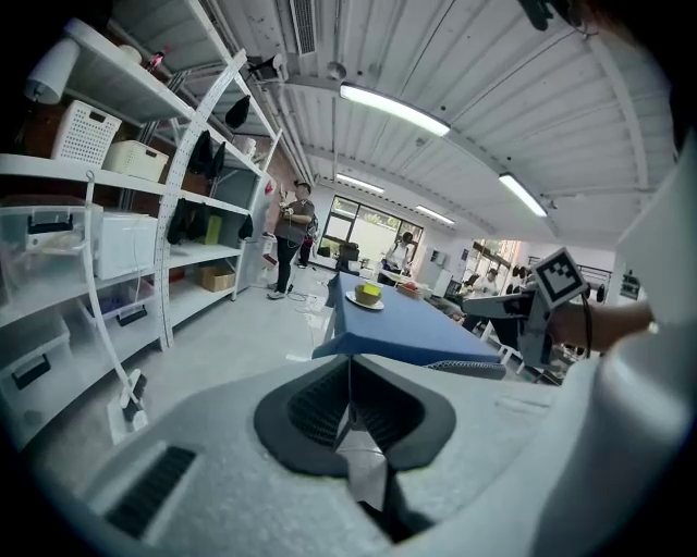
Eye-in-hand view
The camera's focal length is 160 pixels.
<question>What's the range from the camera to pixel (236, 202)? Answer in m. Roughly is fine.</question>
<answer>1.5 m.</answer>
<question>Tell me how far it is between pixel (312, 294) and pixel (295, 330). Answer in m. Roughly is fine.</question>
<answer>About 1.2 m, straight-line.</answer>
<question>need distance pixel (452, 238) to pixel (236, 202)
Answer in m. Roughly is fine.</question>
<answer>Approximately 6.2 m.</answer>
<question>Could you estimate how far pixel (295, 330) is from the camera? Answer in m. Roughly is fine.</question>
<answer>Maybe 1.6 m.</answer>
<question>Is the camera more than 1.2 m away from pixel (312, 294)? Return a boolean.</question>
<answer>True</answer>
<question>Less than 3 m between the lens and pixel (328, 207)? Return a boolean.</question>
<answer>False</answer>
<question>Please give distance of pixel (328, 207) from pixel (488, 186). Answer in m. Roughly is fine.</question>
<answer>The distance is about 4.3 m.</answer>
